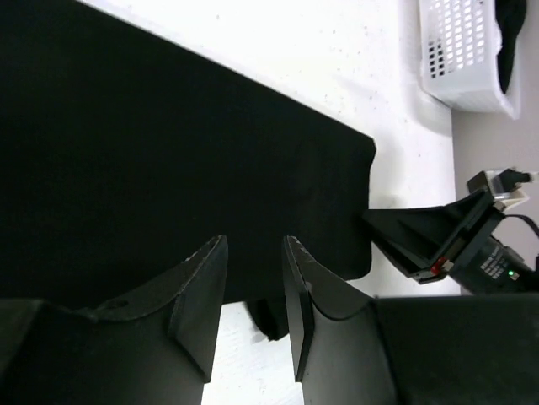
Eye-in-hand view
My fingers vs the dark fabric @ x=143, y=151: how far apart, left to right? Use a full sentence.
=> For the fingers to line up with the dark fabric @ x=143, y=151, the hand should shift 6.7 cm to the left.
what's the forward distance to the dark fabric @ x=143, y=151 from the fingertips along the gripper's axis
Use a full sentence.
=> The remaining forward travel before the fingers are even with the dark fabric @ x=143, y=151 is 6.8 cm.
